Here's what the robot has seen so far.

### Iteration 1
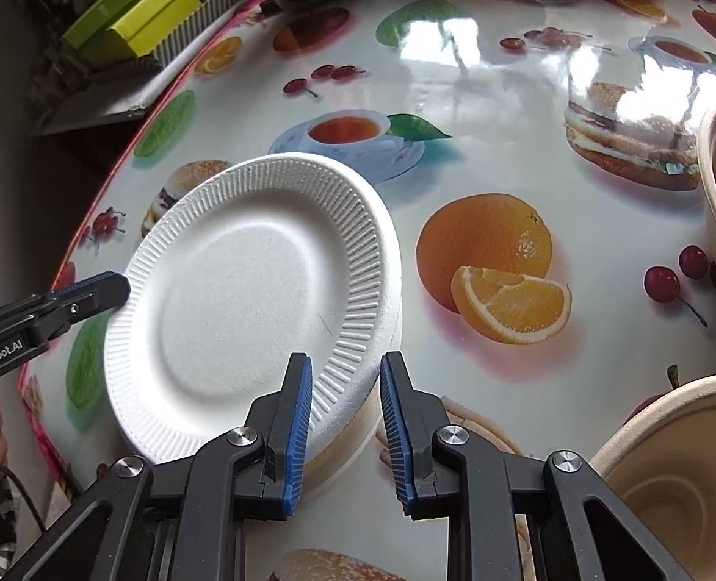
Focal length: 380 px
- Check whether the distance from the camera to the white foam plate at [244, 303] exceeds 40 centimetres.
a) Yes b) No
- b
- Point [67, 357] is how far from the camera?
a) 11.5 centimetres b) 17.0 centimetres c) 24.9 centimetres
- c
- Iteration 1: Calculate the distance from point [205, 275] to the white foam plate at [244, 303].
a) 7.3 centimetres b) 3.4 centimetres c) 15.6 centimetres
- b

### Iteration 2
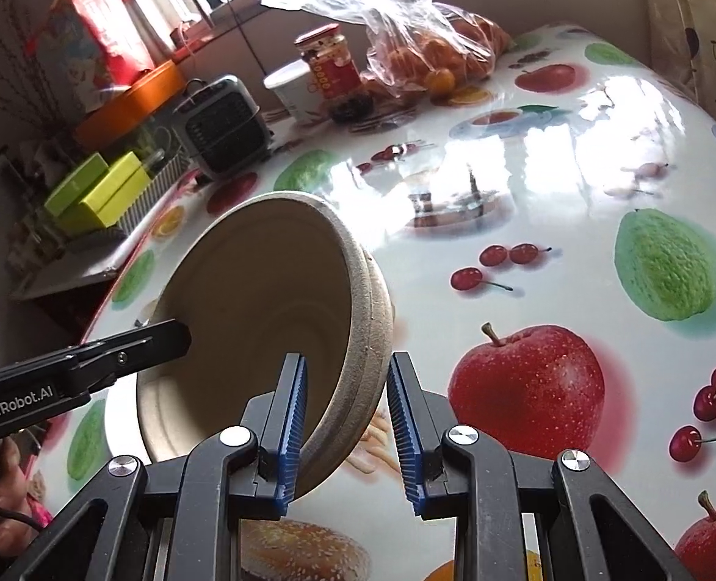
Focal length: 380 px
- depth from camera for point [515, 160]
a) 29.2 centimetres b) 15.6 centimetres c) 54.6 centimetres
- a
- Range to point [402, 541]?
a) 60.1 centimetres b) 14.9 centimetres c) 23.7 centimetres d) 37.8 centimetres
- b
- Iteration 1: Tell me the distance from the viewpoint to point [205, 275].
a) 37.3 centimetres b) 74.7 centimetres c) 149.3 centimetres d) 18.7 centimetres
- d
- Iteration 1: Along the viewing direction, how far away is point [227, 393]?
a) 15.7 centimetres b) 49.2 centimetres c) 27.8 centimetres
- a
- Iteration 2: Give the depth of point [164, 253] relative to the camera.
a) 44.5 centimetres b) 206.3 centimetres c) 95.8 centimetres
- a
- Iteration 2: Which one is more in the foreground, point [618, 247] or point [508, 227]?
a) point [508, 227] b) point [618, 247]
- b
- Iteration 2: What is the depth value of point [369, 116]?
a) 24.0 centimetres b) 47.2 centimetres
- b
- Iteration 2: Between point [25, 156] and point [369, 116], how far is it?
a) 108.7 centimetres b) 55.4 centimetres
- a
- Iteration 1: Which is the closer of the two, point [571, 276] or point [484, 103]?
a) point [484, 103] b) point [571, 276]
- b
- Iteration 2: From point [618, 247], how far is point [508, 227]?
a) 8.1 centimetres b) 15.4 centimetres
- a
